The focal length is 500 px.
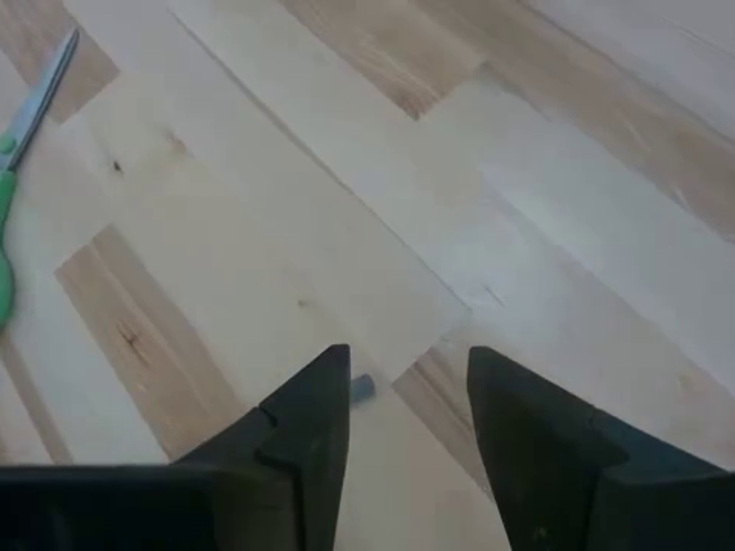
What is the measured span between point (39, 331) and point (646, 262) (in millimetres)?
271

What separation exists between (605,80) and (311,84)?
13.5cm

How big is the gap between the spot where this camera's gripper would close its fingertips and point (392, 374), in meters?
0.092

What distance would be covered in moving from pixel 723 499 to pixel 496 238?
170 millimetres

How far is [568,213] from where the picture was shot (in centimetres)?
20.3

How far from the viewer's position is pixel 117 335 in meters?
0.228

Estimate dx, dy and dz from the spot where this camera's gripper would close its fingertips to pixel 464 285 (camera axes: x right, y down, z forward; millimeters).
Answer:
(30, -15, 94)

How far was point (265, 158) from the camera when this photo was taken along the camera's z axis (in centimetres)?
24.0

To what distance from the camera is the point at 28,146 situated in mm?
273

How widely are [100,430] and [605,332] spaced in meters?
0.213

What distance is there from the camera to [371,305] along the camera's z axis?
208mm

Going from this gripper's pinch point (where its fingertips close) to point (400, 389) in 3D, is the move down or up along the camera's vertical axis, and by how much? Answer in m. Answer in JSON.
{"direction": "down", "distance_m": 0.025}

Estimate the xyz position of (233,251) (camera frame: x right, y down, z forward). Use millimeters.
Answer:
(-61, -11, 229)

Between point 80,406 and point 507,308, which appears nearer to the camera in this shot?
point 507,308

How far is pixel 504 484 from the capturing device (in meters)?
0.086

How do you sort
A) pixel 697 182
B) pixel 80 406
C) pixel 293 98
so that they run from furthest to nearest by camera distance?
pixel 293 98
pixel 80 406
pixel 697 182

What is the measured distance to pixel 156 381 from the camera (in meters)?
0.217

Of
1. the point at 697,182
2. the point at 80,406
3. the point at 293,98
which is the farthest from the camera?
the point at 293,98

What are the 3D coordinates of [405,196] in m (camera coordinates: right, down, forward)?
(0.016, -0.034, 0.220)

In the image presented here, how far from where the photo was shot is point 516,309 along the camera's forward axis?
19.6 cm

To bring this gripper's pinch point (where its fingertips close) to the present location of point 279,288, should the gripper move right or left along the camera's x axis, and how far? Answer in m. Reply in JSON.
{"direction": "left", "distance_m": 0.048}

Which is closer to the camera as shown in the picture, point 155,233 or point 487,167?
point 487,167

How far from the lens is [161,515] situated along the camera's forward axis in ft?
0.118

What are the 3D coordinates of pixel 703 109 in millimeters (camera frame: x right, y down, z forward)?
(138, -68, 205)

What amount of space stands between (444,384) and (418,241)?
61 mm

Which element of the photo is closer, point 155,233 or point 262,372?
point 262,372

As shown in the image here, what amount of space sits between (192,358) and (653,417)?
0.183m
